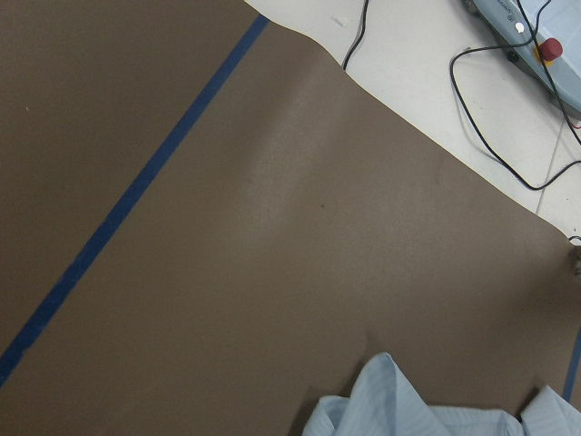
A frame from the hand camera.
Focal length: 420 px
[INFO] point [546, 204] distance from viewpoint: 22.2 inches
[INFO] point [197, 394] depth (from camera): 10.5 inches
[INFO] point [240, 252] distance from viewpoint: 11.7 inches
